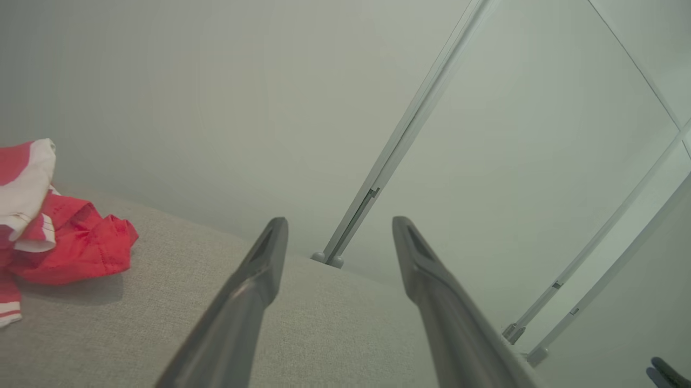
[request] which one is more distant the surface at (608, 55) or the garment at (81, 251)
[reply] Probably the surface at (608, 55).
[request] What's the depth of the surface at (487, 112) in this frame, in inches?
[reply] 30.3 in or so.
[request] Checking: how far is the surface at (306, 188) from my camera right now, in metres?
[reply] 0.737 m.
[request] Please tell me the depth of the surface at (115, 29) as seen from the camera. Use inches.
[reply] Approximately 19.7 in.
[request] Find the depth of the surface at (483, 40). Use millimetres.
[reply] 683 mm.
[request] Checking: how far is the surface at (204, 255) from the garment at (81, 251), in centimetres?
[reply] The distance is about 14.8 cm.
